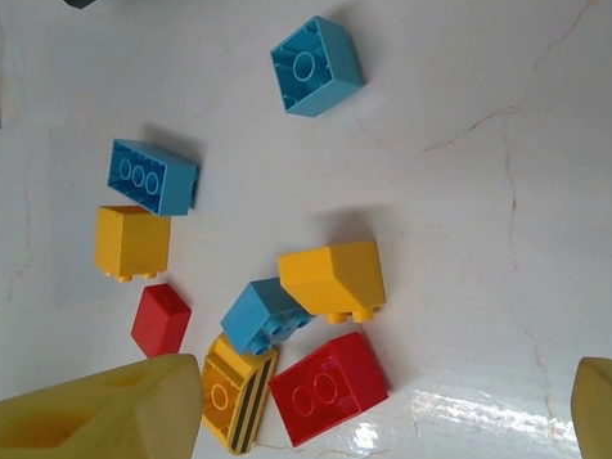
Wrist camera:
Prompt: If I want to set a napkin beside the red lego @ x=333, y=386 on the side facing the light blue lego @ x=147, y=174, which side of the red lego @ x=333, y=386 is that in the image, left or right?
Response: left

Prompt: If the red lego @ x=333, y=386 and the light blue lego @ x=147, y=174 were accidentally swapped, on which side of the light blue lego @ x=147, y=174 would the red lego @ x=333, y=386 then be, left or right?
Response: left

